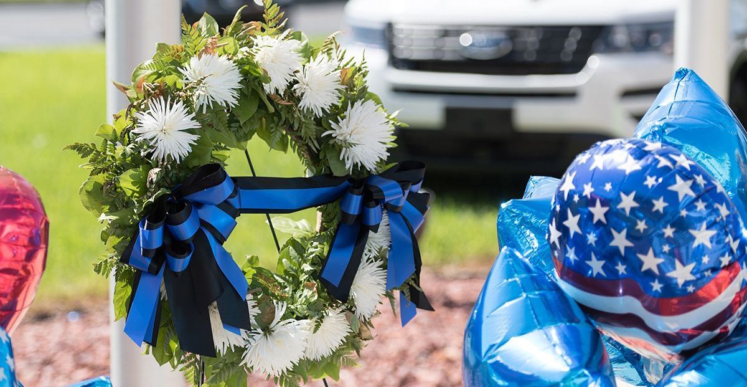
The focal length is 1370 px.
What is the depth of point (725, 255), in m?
2.560
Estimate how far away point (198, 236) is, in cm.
312.0
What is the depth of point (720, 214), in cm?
257.3
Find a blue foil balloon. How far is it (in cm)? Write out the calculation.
Pixel: (529, 222)
Edge pixels: (527, 259), (533, 176)
Apparent size = sqrt((533 - 527)^2 + (259 - 176)^2) = 83 px
True size ≈ 17.9 cm
Distance from the camera = focal length * true size / apparent size = 1370 * 17.9 / 83 = 295.5 cm
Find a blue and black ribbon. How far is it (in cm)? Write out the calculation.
Pixel: (217, 274)
Edge pixels: (137, 274), (426, 205)
Apparent size = sqrt((426 - 137)^2 + (274 - 205)^2) = 297 px
True size ≈ 68.1 cm
Distance from the camera = focal length * true size / apparent size = 1370 * 68.1 / 297 = 314.1 cm
